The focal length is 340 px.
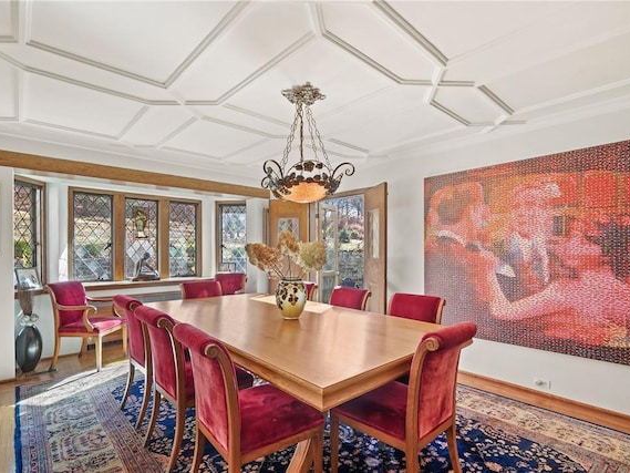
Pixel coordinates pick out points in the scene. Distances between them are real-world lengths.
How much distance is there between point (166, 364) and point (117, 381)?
168cm

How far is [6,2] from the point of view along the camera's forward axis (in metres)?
1.50

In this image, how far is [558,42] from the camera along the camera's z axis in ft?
6.15

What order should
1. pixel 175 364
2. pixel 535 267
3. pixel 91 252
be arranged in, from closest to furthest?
pixel 175 364
pixel 535 267
pixel 91 252

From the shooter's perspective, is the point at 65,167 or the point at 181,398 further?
the point at 65,167

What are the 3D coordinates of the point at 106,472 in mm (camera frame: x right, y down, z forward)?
(-1211, 1370, 1973)

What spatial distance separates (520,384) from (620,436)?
2.54 ft

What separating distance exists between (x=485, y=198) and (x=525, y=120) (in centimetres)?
75

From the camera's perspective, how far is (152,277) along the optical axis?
5229mm

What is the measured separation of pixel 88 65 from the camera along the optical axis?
203cm

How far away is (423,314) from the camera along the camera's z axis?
8.72 ft

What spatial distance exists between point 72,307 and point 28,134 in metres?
1.80

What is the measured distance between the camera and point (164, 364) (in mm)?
2162

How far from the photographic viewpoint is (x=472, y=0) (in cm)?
153

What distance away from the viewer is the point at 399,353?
5.63 feet

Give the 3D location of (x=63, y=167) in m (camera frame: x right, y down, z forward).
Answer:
(-2.62, -0.71, 3.52)

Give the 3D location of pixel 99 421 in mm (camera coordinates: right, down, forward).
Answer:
(-1627, 1392, 2554)

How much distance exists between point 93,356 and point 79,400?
1389 mm

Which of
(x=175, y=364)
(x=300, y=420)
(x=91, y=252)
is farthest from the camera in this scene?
(x=91, y=252)

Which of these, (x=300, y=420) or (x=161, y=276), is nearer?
(x=300, y=420)

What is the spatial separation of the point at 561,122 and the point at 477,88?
111 cm

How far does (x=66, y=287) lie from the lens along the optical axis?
3838 mm

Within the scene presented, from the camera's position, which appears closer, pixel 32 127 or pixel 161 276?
pixel 32 127
